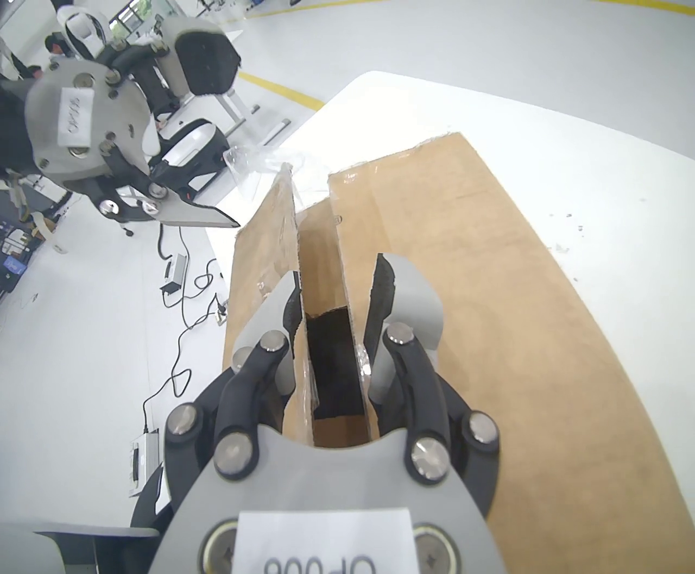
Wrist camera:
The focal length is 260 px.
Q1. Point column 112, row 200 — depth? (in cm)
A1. 15.5 centimetres.

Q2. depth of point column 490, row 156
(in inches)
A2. 14.7 inches.

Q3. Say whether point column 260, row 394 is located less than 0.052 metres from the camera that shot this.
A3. Nope.

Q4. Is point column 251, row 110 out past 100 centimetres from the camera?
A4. Yep.

